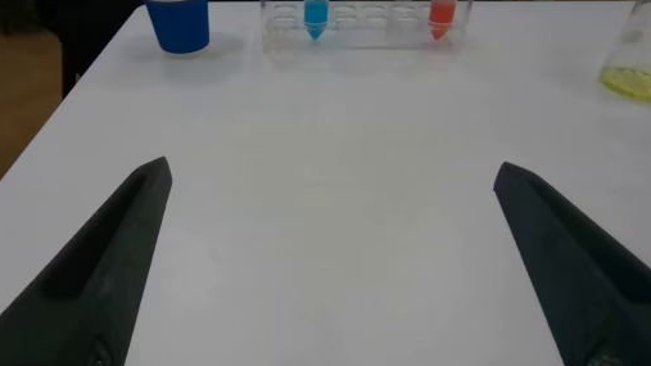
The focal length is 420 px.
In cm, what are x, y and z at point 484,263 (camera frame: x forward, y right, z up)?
(27.9, 10.4, -5.3)

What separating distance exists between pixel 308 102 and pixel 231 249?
0.193 meters

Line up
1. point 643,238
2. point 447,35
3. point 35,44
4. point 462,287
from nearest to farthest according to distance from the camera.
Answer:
point 462,287, point 643,238, point 447,35, point 35,44

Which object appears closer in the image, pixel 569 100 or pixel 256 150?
pixel 256 150

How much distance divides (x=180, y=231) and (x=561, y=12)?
2.002 ft

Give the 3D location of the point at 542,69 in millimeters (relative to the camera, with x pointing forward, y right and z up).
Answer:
(483, 243, 127)

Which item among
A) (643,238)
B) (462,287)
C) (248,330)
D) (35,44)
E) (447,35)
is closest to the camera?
(248,330)

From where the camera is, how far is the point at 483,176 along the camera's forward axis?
1.132 ft

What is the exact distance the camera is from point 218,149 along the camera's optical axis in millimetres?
355

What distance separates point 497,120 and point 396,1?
220 millimetres

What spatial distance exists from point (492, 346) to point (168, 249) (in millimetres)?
209

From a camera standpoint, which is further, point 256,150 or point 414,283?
point 256,150

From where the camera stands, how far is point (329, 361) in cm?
22.6

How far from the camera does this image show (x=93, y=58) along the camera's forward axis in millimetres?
851

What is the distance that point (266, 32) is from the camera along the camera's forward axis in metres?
0.479

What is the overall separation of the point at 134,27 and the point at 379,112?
36.0 cm

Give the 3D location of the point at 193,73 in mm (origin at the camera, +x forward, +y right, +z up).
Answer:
(451, -146, 121)

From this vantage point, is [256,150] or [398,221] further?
[256,150]

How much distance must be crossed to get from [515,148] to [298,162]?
0.190m

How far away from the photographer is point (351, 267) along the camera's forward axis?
0.272 m

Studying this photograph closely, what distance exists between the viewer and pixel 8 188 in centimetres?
31.1

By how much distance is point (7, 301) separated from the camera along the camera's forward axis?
0.789 feet

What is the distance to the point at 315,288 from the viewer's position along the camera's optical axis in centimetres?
25.9
